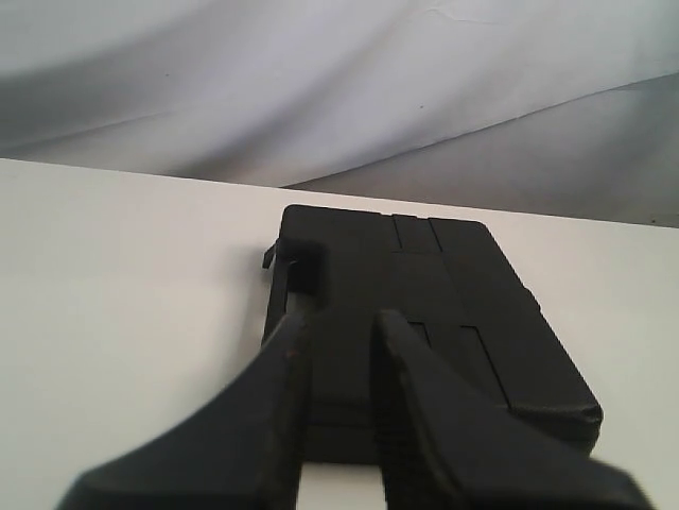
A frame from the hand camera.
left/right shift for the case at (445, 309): 8 cm to the right
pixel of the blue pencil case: Blue pencil case not found
